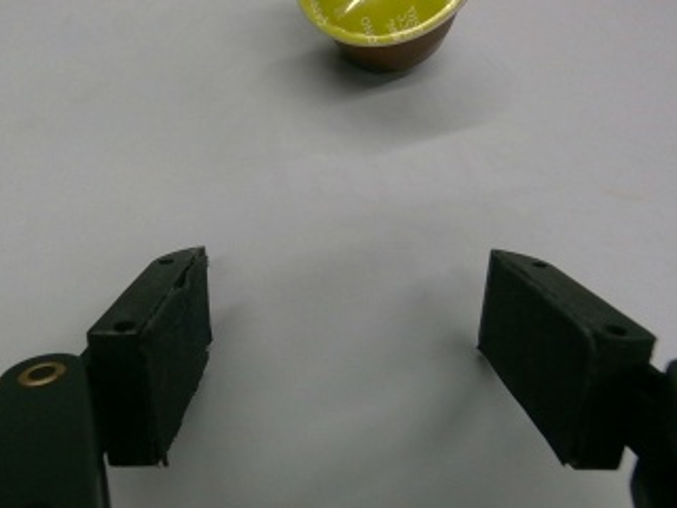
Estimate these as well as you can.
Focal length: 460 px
Operator: Which has more distance from the camera: the spot at (x=593, y=415) or the spot at (x=276, y=172)?
Robot: The spot at (x=276, y=172).
Operator: The spot at (x=301, y=269) is how far from the camera?
Robot: 161 mm.
Operator: the spot at (x=568, y=439) vs the spot at (x=32, y=483), which is further away
Robot: The spot at (x=568, y=439).
Operator: Give the depth of the spot at (x=348, y=320) relative to the camera.
Robot: 153 mm.
Operator: Is the spot at (x=521, y=473) less than 60 mm out from the lens?
Robot: No.
Operator: dist the spot at (x=593, y=415) to the spot at (x=32, y=483)?
Robot: 85 mm.
